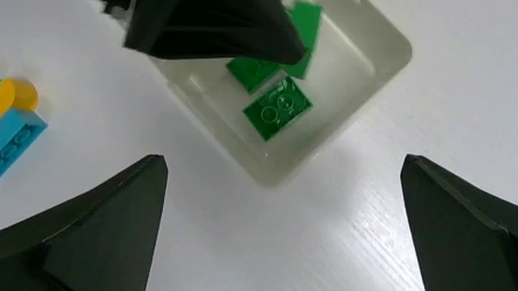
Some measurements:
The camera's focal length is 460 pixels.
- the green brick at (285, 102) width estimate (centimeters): 3.2
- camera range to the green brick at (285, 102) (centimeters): 36.3
